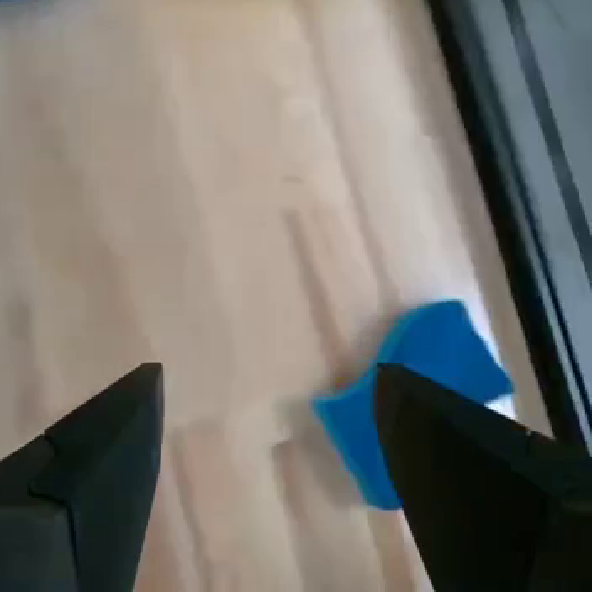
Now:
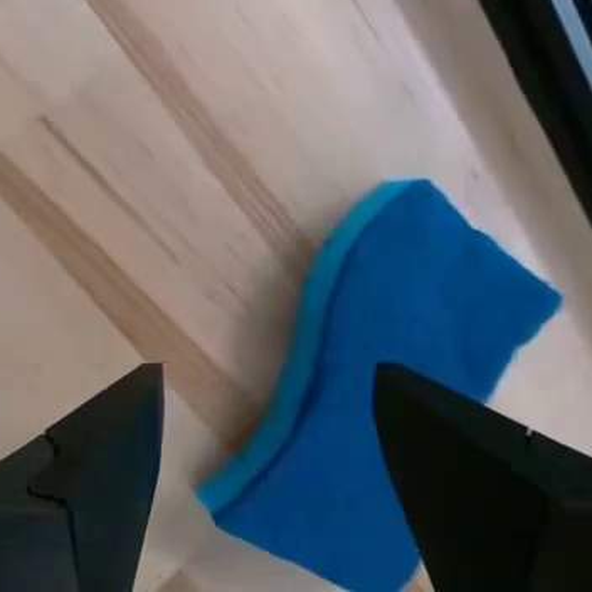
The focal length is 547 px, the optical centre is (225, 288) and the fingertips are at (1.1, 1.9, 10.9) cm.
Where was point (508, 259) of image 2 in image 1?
[489, 355]
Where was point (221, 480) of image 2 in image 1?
[332, 389]
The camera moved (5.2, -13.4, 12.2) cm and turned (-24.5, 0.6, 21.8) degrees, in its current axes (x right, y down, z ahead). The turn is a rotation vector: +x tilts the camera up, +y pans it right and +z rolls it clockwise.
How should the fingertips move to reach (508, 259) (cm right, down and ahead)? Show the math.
Same point in image 1: (489, 355)
Lens distortion: small
With the camera's turn undone = (489, 355) rotated by (24.5, -0.6, -21.8) degrees = (463, 8)
Disparity in y = 8 − 259 = -251 px
Pixels from centre = 8 − 288 = -280 px
Depth = (focal length × move down − pixels from centre × move ahead) / disparity = (547 × (-13.4) − (-280) × 12.2) / (-251) = (-7329.8 − (-3416)) / (-251) = -3913.8 / (-251) = 15.6 cm
Right of the camera = (x − centre x) × depth / focal length = (508 − 225) × 15.6 / 547 = 8.1 cm
Down from the camera = (y − centre y) × depth / focal length = (259 − 288) × 15.6 / 547 = -0.8 cm
From the fingertips = (right, down, depth) − fingertips = (8.1, -0.8, 15.6) − (1.1, 1.9, 10.9) = (7.0, -2.7, 4.7) cm
Would the fingertips close on that exact spot? no
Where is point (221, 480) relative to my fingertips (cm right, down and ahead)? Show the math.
Same point in image 1: (332, 389)
Lens distortion: small
With the camera's turn undone = (332, 389) rotated by (24.5, -0.6, -21.8) degrees = (314, 109)
Disparity in y = 109 − 480 = -371 px
Pixels from centre = 109 − 288 = -179 px
Depth = (focal length × move down − pixels from centre × move ahead) / disparity = (547 × (-13.4) − (-179) × 12.2) / (-371) = (-7329.8 − (-2183.8)) / (-371) = -5146 / (-371) = 13.9 cm
Right of the camera = (x − centre x) × depth / focal length = (221 − 225) × 13.9 / 547 = -0.1 cm
Down from the camera = (y − centre y) × depth / focal length = (480 − 288) × 13.9 / 547 = 4.9 cm
From the fingertips = (right, down, depth) − fingertips = (-0.1, 4.9, 13.9) − (1.1, 1.9, 10.9) = (-1.2, 3.0, 3.0) cm
Would the fingertips close on that exact spot? no
